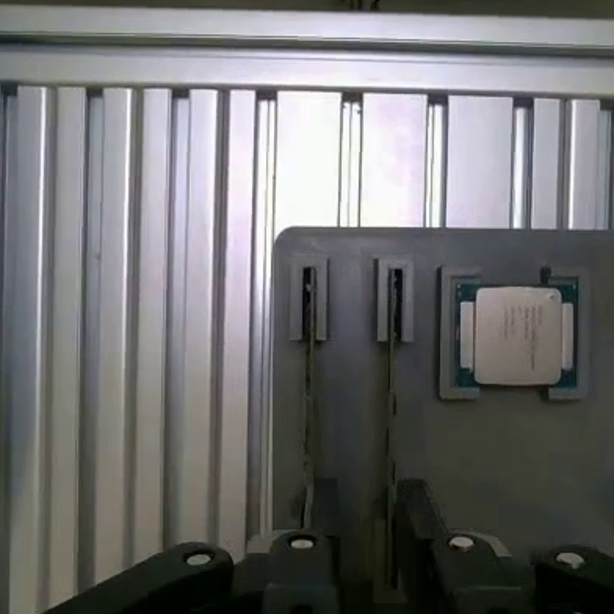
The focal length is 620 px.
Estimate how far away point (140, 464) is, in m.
0.288
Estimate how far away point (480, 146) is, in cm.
28.6
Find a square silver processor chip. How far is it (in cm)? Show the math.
Pixel: (519, 318)
Edges: (518, 287), (518, 384)
Apparent span = 384 − 287 = 97 px
Actual span ≈ 4.2 cm
Depth = focal length × actual span / apparent span = 620 × 4.2 / 97 = 26.8 cm
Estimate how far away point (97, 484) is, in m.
0.288
